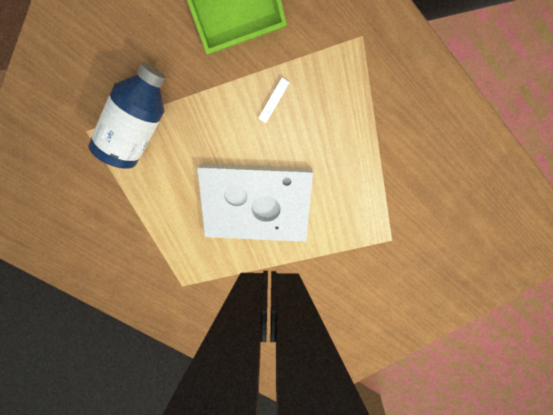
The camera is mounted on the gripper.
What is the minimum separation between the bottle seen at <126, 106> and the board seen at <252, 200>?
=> 7.4 cm.
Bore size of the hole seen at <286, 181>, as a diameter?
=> 1.4 cm.
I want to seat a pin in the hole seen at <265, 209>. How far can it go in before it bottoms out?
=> 1.5 cm.
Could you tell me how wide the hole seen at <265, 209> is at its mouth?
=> 4.8 cm.
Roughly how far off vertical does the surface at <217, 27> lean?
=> 90 deg.
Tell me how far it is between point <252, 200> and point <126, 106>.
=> 21.0 cm.
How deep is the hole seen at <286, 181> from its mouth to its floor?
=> 1.0 cm.
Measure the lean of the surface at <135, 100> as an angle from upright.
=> 54 deg.
